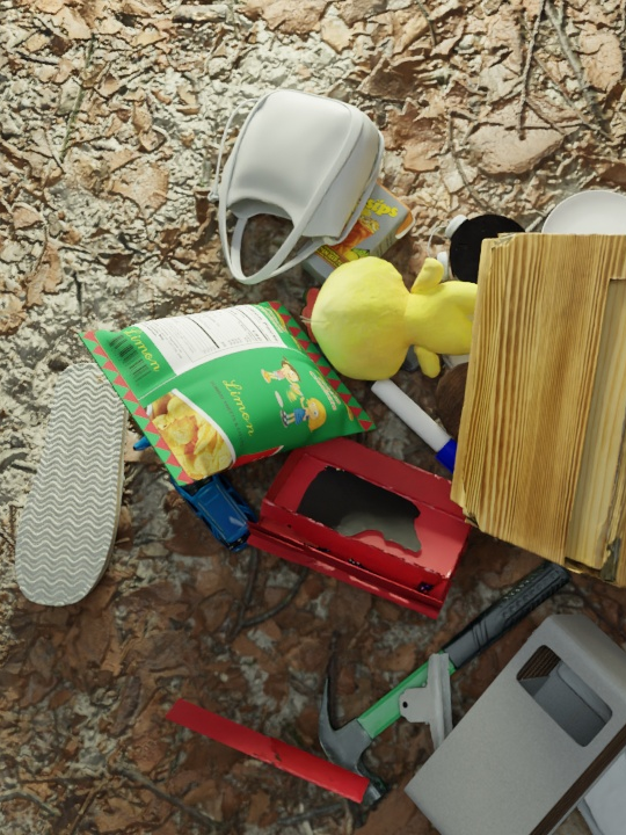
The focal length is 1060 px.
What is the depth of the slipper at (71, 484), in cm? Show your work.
Edges: (95, 364), (51, 606)
True size across the view ≈ 26.8 cm
Size in the image = √((95 − 51)² + (606 − 364)²) = 246 px
Distance from the camera = focal length × true size ÷ size in the image = 1060 × 26.8 ÷ 246 = 115.5 cm
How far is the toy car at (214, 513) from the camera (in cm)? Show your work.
Edges: (188, 484), (241, 549)
True size across the view ≈ 9.1 cm
Size in the image = √((241 − 188)² + (549 − 484)²) = 84 px
Distance from the camera = focal length × true size ÷ size in the image = 1060 × 9.1 ÷ 84 = 114.8 cm
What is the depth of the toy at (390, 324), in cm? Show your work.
Edges: (306, 318), (474, 318)
True size across the view ≈ 17.9 cm
Size in the image = 474 − 306 = 168 px
Distance from the camera = focal length × true size ÷ size in the image = 1060 × 17.9 ÷ 168 = 112.9 cm
